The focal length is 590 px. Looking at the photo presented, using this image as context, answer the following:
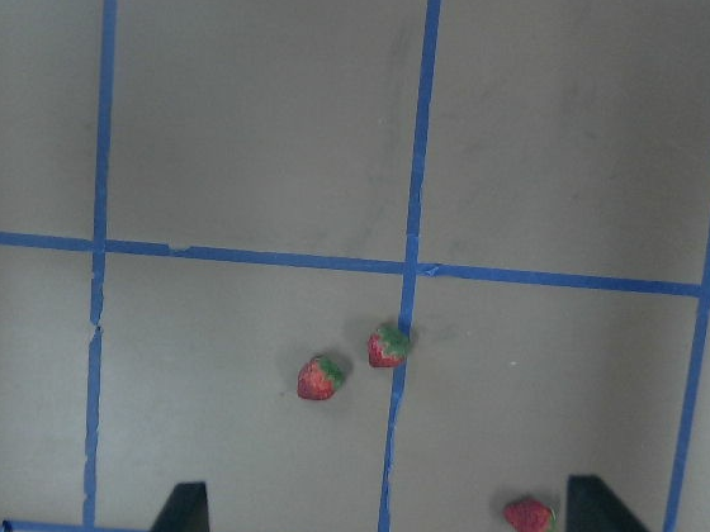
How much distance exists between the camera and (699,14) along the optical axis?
1.503 feet

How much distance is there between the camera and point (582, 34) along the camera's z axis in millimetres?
457

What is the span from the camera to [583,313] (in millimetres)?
475

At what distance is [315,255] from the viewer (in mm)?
464

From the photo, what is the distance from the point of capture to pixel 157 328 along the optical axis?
465 millimetres

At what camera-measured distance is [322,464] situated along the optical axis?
478 mm

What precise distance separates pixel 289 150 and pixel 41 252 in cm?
21.2

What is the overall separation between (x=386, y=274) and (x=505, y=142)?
0.451 feet

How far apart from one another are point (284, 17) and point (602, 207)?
0.940 feet

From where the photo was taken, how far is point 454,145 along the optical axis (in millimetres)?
461

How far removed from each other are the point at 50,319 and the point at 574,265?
0.420 m

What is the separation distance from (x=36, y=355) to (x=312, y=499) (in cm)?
25.3

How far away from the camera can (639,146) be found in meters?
0.465

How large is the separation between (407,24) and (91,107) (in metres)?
0.250

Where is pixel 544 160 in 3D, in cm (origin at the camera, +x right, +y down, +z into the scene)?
(14.7, -8.2, 46.4)

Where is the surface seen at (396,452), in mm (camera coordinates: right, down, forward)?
(34, 153, 479)

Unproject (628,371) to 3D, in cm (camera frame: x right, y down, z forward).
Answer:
(22.1, 8.6, 48.0)

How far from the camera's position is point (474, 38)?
0.455 meters
